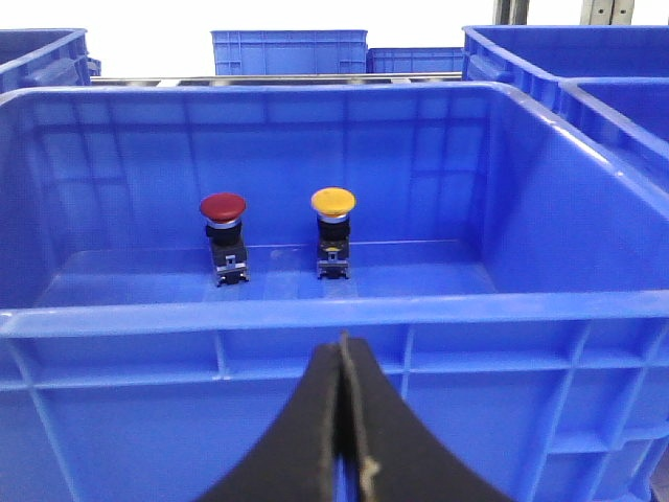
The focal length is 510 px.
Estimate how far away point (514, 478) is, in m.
0.216
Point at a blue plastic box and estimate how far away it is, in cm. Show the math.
Pixel: (330, 51)
Edge pixels: (215, 53), (366, 51)
Size in pixels = √((366 − 215)² + (53 − 51)²) = 151 px
Physical size ≈ 29.3 cm
Depth = focal length × physical size ÷ size in pixels = 510 × 29.3 ÷ 151 = 99.0 cm
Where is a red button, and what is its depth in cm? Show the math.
Pixel: (222, 208)
Edge pixels: (201, 210), (244, 204)
Size in pixels = √((244 − 201)² + (210 − 204)²) = 43 px
Physical size ≈ 3.3 cm
Depth = focal length × physical size ÷ size in pixels = 510 × 3.3 ÷ 43 = 39.1 cm
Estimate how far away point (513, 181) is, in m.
0.379
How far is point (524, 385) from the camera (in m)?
0.189
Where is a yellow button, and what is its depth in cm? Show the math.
Pixel: (332, 201)
Edge pixels: (312, 202), (354, 202)
Size in pixels = 354 − 312 = 42 px
Physical size ≈ 3.4 cm
Depth = focal length × physical size ÷ size in pixels = 510 × 3.4 ÷ 42 = 41.3 cm
